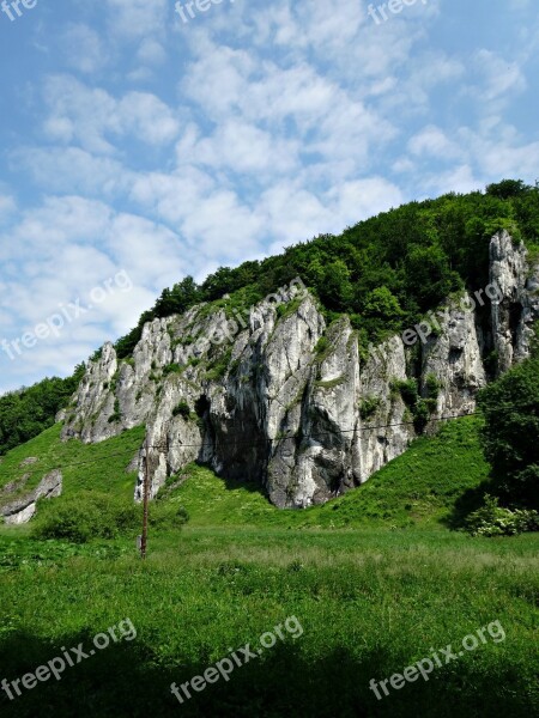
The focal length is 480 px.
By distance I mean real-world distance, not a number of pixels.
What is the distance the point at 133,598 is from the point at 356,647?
22.5ft

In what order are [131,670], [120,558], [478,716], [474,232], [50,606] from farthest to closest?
1. [474,232]
2. [120,558]
3. [50,606]
4. [131,670]
5. [478,716]

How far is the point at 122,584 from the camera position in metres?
15.7

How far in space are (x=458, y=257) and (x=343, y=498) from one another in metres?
39.5

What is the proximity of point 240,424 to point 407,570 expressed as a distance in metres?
43.7

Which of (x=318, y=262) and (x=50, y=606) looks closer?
(x=50, y=606)

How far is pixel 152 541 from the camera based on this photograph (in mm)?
30781

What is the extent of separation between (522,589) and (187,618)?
30.4 ft

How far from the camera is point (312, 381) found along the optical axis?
50656 millimetres

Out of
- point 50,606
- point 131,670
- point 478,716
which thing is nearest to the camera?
point 478,716

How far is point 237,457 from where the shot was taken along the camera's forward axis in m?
57.1

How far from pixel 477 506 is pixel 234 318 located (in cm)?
4847

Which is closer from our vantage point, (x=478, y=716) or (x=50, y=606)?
(x=478, y=716)

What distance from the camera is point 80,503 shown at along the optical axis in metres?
31.5

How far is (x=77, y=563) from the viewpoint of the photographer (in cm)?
1916

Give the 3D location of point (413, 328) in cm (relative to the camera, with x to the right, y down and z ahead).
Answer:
(1759, -372, 5825)

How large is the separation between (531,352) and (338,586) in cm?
4401

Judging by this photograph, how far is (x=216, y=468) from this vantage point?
2304 inches

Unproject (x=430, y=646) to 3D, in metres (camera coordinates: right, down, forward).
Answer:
(3.28, 5.86, 9.73)

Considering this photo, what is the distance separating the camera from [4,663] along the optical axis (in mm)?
8859

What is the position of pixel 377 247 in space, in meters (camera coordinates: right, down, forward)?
(17.64, -18.22, 77.75)

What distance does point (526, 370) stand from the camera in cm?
3638
